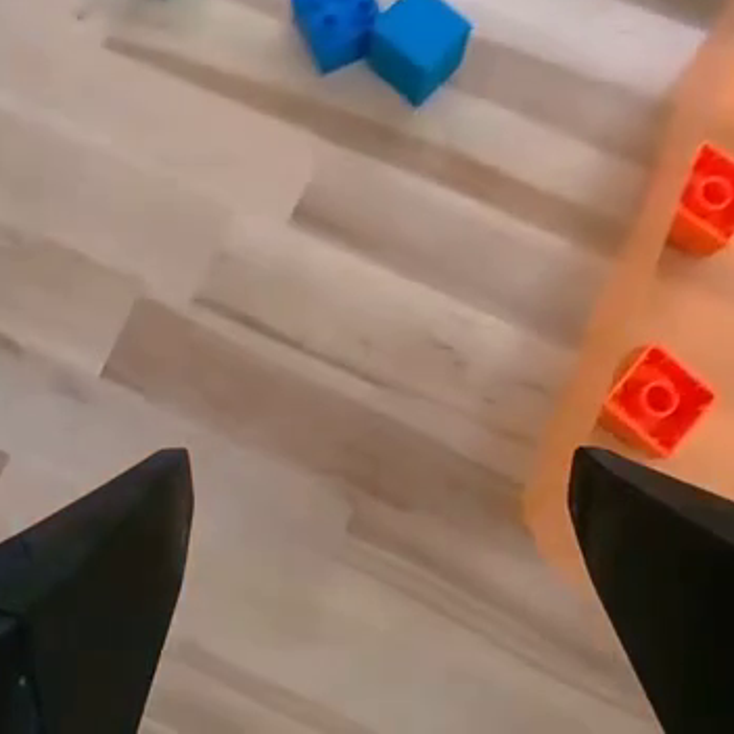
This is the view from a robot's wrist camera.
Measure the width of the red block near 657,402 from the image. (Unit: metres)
approximately 0.032 m
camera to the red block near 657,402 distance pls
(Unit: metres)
approximately 0.259 m
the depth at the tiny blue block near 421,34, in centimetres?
approximately 27.1 cm
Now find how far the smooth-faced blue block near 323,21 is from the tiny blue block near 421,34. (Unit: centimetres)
approximately 4.3 cm
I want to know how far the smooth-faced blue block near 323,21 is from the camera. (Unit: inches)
approximately 11.2 in
